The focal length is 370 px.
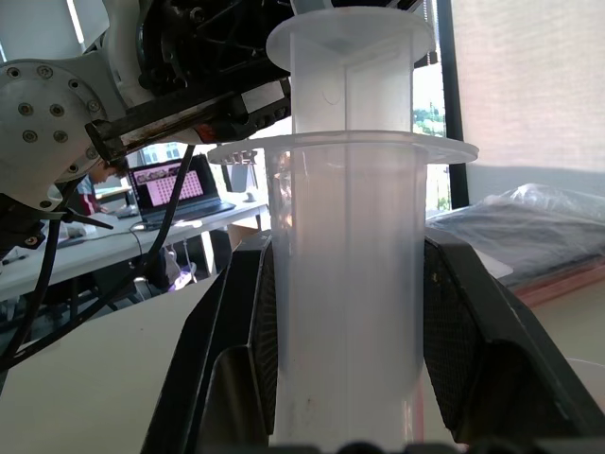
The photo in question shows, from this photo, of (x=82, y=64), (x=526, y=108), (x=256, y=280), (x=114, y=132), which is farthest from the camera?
(x=526, y=108)

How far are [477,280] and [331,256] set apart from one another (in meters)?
0.028

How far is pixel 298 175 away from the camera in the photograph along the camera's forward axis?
0.079 meters

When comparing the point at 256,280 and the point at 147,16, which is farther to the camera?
the point at 147,16

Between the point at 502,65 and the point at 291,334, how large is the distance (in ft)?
3.090

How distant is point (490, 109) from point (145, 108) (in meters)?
0.953

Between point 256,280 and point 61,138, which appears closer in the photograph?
point 256,280

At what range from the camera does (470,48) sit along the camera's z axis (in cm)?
86.7

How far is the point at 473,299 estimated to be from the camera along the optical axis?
64 mm

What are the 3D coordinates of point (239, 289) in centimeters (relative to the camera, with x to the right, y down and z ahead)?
(-1.1, 1.2, 7.2)

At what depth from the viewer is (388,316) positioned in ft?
0.259

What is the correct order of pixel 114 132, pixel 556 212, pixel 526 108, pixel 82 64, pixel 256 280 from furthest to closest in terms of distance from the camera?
pixel 526 108 → pixel 556 212 → pixel 82 64 → pixel 114 132 → pixel 256 280

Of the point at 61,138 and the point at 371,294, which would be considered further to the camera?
the point at 61,138

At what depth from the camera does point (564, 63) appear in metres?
0.709

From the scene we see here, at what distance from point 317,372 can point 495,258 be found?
0.405m

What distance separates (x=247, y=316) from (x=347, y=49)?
2.37 inches

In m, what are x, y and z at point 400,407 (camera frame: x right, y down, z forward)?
(0.023, 0.041, 0.084)

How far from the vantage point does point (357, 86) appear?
0.082 meters

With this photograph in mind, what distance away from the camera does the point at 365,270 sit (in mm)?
77

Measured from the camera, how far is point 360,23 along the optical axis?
0.077 m

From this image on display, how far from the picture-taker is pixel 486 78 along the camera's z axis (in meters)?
0.860

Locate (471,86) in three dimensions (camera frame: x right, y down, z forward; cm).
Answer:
(42.4, -34.6, 90.4)

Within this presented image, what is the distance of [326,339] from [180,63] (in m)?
0.100
